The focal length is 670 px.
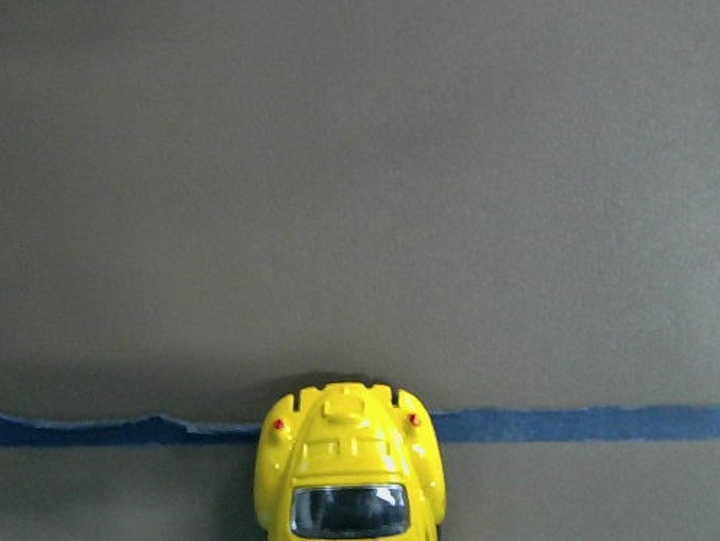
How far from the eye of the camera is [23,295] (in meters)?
0.172

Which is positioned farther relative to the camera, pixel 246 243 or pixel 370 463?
pixel 246 243

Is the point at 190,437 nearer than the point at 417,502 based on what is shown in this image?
No

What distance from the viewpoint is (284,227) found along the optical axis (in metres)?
0.171

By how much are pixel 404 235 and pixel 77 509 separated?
119 millimetres

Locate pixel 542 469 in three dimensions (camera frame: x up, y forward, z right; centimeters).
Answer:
(-5.4, 18.3, 4.9)

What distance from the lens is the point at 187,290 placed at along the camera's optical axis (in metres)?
0.173

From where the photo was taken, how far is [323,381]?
0.583ft

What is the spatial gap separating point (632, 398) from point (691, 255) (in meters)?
0.040

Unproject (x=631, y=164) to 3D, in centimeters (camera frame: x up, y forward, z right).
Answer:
(2.6, 17.0, 6.7)

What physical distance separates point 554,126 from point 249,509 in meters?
0.130

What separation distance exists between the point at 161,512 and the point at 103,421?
1.20 inches

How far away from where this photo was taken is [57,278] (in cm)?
17.2

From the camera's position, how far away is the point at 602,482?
18.4 cm

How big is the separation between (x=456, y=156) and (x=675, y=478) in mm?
105

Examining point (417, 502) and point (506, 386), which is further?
point (506, 386)

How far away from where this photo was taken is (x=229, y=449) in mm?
180

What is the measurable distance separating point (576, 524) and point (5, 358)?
0.162 meters

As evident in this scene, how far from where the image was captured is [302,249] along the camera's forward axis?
6.77 inches

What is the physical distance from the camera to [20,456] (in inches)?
7.07

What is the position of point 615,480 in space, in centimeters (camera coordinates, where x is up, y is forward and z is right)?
(-5.7, 18.4, 6.9)
